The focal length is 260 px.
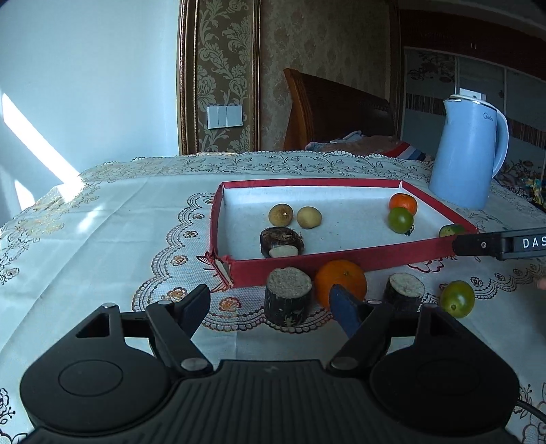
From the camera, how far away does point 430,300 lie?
19.7cm

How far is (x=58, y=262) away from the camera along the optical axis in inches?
8.53

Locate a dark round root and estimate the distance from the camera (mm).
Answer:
[282,242], 236 mm

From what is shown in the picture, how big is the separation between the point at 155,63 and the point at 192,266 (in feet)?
2.71

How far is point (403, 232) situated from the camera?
0.967ft

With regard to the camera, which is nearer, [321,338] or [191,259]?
[321,338]

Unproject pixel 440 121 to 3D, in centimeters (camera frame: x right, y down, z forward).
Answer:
(234.1, -141.6, 282.9)

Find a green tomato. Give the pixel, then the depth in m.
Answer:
(400, 219), 0.290 m

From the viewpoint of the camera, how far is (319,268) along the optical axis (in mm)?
206

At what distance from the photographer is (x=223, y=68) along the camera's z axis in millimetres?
871

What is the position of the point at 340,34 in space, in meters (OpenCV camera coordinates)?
(0.497, -1.378, 1.459)

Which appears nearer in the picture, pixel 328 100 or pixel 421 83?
pixel 328 100

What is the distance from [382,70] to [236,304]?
2857 mm

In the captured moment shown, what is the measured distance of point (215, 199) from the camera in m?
0.30

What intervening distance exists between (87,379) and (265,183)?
342mm

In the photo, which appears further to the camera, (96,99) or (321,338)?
(96,99)

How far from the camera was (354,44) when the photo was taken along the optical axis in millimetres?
1646

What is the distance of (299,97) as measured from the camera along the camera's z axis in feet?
3.93

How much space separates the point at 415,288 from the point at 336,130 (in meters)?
1.48

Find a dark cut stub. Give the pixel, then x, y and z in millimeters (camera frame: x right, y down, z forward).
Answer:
[288, 297], at (10, 49, 163)

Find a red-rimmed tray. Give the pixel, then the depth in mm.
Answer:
(318,262), 204 mm
